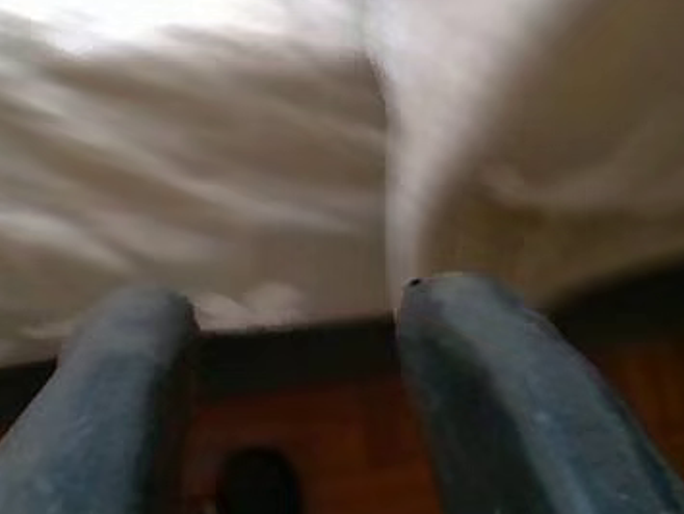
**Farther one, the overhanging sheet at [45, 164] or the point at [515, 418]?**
The overhanging sheet at [45, 164] is further.

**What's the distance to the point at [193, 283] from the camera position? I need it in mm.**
It's roughly 293 millimetres from the lens.

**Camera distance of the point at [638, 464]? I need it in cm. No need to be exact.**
It's roughly 6 centimetres from the lens.

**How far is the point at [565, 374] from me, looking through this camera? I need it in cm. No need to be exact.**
Its depth is about 7 centimetres.

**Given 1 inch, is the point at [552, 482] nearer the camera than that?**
no

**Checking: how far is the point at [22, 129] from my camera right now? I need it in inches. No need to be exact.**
Close to 10 inches.

